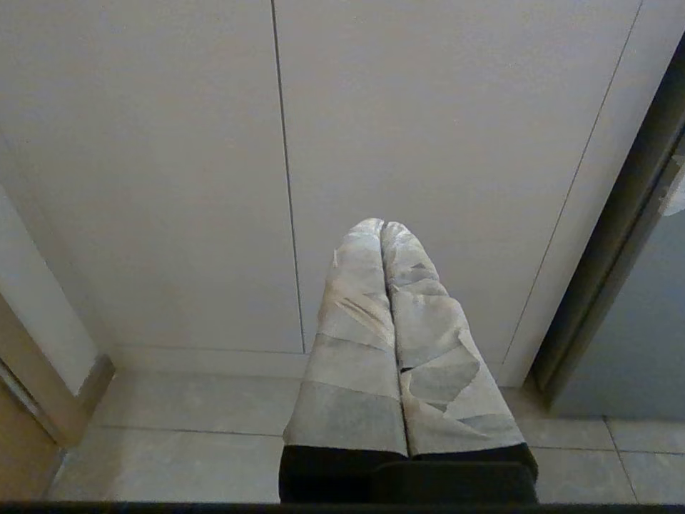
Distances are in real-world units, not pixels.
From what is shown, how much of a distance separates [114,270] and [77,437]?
0.449 meters

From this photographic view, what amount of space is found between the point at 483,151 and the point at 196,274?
2.124 feet

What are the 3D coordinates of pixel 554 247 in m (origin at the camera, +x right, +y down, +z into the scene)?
(0.424, -0.020, 0.924)

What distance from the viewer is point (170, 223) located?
36.60 inches

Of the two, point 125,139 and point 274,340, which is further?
point 274,340

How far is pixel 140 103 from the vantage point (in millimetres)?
760

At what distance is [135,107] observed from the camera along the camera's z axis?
76.6cm

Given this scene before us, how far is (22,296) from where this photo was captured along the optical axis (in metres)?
0.957

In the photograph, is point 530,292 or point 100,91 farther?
point 530,292

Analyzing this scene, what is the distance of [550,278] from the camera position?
982 millimetres

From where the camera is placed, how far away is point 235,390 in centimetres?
123.1

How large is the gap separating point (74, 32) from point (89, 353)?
82.1 cm

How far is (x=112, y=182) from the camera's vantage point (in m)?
0.870

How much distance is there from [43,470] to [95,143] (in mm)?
748

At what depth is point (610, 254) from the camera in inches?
34.34

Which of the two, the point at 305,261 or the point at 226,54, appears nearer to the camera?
the point at 226,54

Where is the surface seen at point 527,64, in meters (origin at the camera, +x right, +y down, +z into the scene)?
(0.275, -0.286, 0.688)
